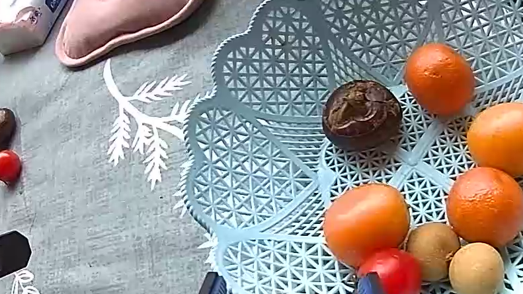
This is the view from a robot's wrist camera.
If the lens is focused on the small dark fruit at [0, 123], should I tell the photographer to turn the focus nearer or farther to sharpen the large dark brown fruit at [360, 114]? -> nearer
Calling sorted(objects, key=lambda o: o.y) on pixel coordinates with y pointing down, which is last, the large dark brown fruit at [360, 114] or the red tomato at [397, 269]? -> the red tomato
If a pan meant to centre the small dark fruit at [0, 123] went the right way but far too far, which edge of the view would the small dark fruit at [0, 123] drift toward, left or right? -> right
Sorting by position in the frame with the lowest in the image listed first, which of the large dark brown fruit at [360, 114] or the red tomato at [397, 269] comes first? -> the red tomato
In a mirrored, selfie-style preview of this shot, which way from the red tomato at [397, 269] is the small dark fruit at [0, 123]: left or right? -> right
With depth measured from the camera, does `depth(the red tomato at [397, 269]) > depth(the small dark fruit at [0, 123])` hold? -> no
